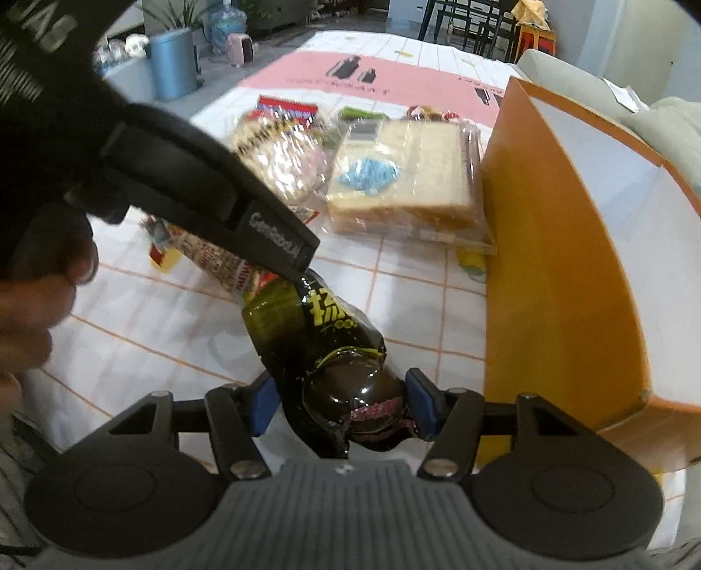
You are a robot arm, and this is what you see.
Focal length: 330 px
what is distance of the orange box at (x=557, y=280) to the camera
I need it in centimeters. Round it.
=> Approximately 12 cm
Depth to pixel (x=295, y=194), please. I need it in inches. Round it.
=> Approximately 9 in
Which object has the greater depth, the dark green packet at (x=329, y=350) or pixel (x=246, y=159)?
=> Pixel (x=246, y=159)
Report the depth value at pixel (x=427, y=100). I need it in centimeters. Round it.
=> Approximately 42 cm
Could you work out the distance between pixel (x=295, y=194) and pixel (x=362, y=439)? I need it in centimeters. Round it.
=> Approximately 17 cm
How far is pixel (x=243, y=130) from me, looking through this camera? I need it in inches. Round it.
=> Approximately 9 in
